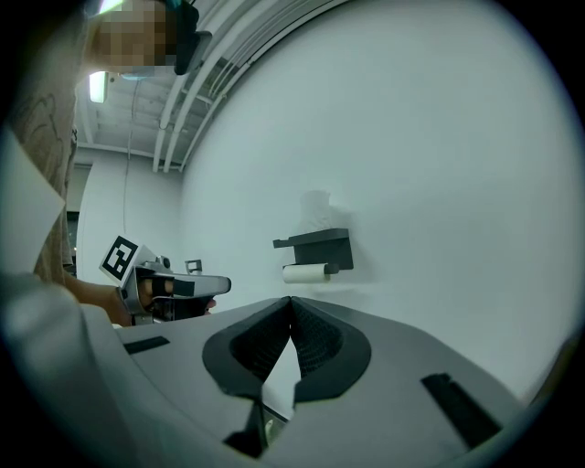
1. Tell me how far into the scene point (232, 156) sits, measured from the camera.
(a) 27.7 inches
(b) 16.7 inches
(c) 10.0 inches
(a)
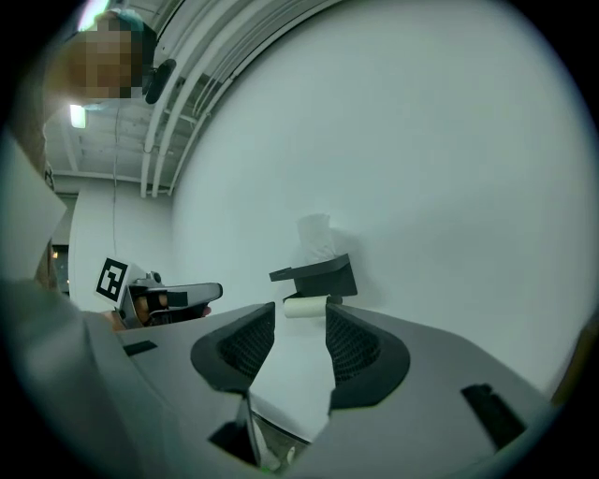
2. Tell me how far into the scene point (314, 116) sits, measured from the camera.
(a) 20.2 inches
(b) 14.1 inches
(b)
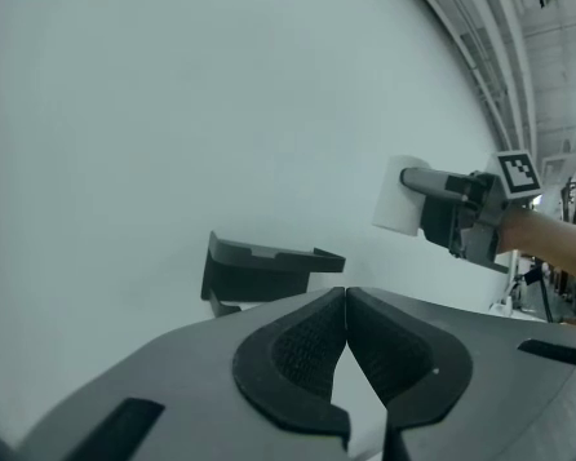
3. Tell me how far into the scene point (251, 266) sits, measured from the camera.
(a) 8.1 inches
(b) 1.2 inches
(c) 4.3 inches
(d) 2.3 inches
(a)
